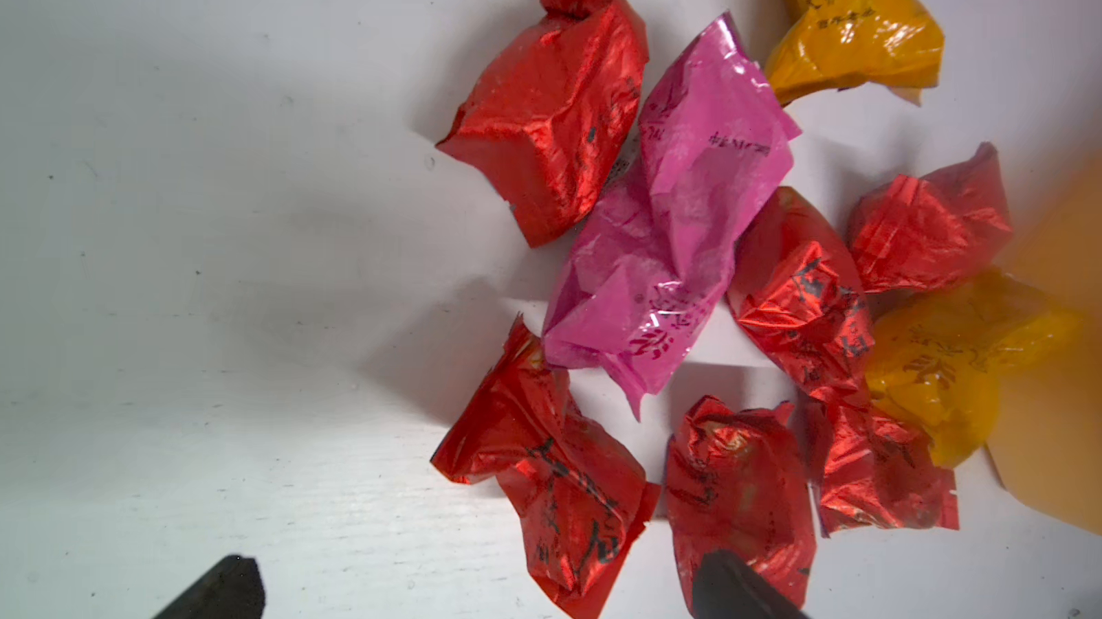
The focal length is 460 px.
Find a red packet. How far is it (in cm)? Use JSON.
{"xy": [739, 502], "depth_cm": 17.7}
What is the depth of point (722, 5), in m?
0.196
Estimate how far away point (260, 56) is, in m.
0.141
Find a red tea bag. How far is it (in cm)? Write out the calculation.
Pixel: (927, 230)
Opposite edges: (914, 177), (954, 282)
Size in pixels = √((954 − 914)² + (282 − 177)²) = 112 px
Physical size ≈ 4.9 cm
Depth = focal length × physical size ÷ size in pixels = 460 × 4.9 ÷ 112 = 20.1 cm
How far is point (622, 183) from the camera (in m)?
0.172
